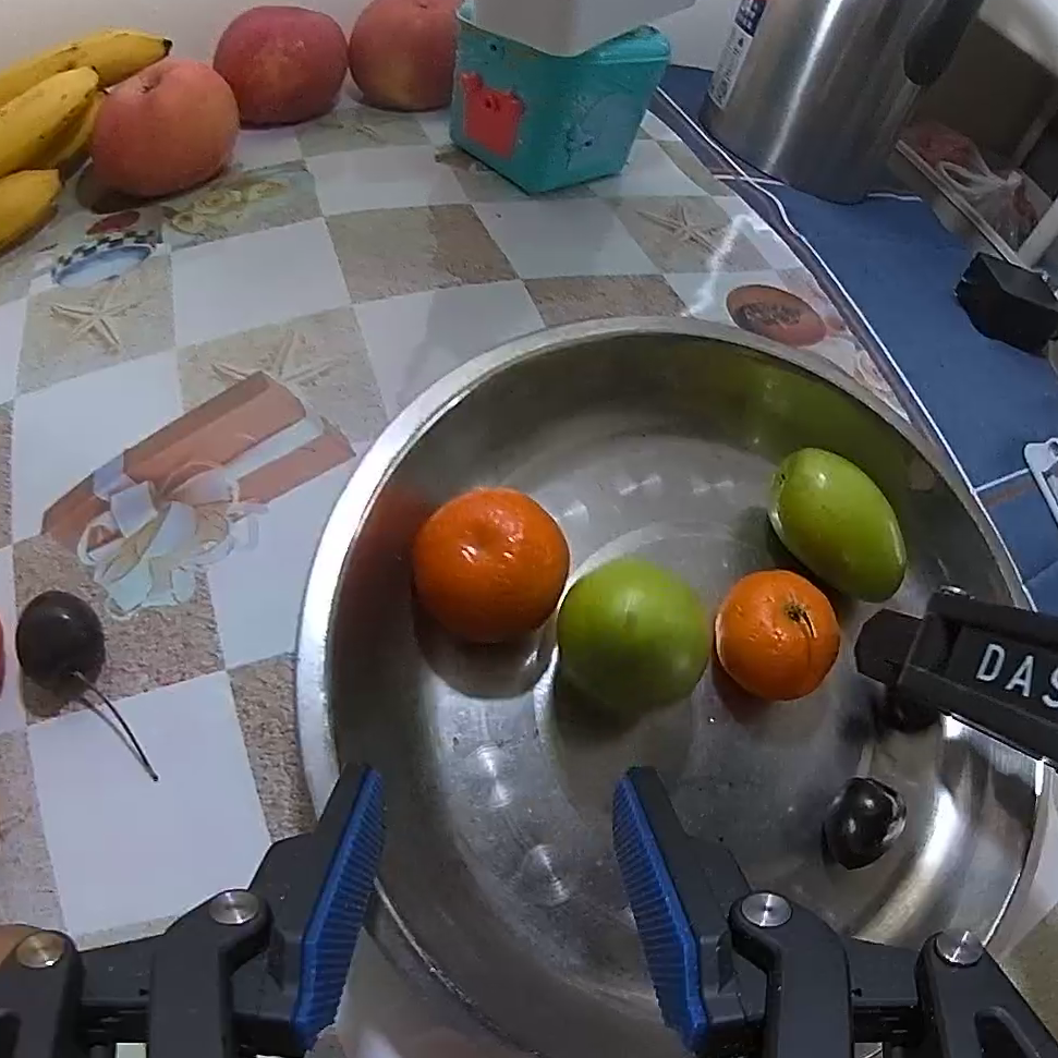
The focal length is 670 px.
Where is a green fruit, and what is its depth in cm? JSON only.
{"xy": [835, 519], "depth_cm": 18.1}
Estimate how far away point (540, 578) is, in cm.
15.9
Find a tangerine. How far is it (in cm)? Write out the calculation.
Pixel: (489, 558)
Opposite edges: (436, 510), (545, 620)
Span in the image = sqrt((545 - 436)**2 + (620 - 510)**2) = 155 px
True span ~ 3.8 cm
Depth = focal length * true span / span in the image = 670 * 3.8 / 155 = 16.4 cm
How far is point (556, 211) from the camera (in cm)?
26.2
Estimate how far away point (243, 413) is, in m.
0.200
